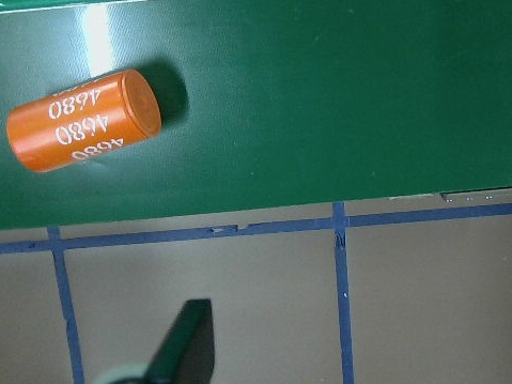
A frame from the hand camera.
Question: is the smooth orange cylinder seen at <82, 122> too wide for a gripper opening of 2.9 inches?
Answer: No.

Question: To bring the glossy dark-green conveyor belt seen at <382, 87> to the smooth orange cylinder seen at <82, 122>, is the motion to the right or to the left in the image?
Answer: Left.

